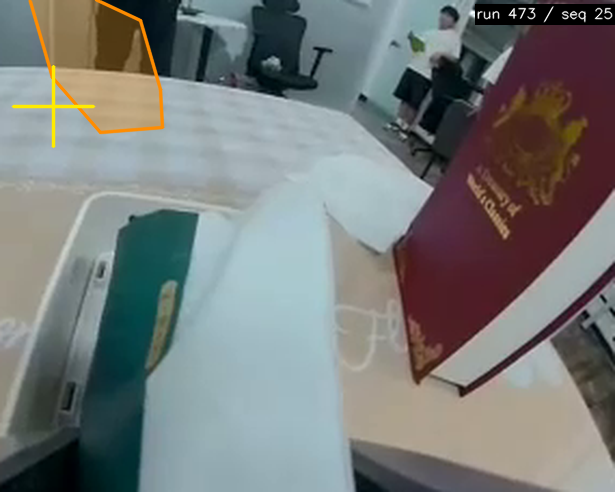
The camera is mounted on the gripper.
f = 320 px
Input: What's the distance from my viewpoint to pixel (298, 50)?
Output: About 9.4 ft.
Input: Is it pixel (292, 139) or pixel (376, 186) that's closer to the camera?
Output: Pixel (376, 186).
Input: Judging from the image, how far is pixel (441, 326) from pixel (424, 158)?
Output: About 12.8 ft.
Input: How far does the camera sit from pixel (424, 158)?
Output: About 12.5 ft.
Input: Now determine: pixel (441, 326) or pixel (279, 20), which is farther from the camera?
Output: Pixel (279, 20).
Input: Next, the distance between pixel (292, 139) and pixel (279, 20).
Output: About 9.4 ft.
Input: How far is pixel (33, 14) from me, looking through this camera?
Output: About 6.3 ft.
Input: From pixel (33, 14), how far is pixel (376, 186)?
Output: About 11.3 ft.
